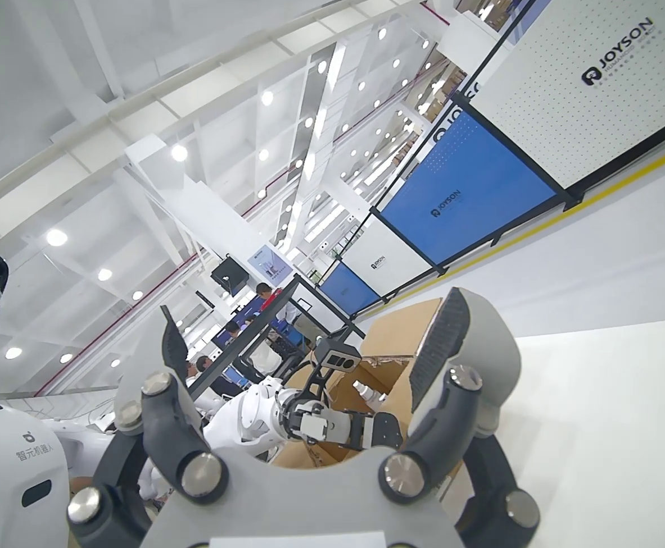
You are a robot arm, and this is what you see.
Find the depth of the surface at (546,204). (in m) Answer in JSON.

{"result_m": 2.17}

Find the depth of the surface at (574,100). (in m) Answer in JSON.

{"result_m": 1.63}

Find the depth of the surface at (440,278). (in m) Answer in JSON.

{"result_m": 3.19}

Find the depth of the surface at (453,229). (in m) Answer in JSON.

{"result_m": 2.89}

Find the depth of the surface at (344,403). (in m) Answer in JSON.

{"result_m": 0.67}

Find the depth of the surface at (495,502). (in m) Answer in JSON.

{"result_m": 0.07}

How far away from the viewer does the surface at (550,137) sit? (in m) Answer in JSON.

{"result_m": 1.85}

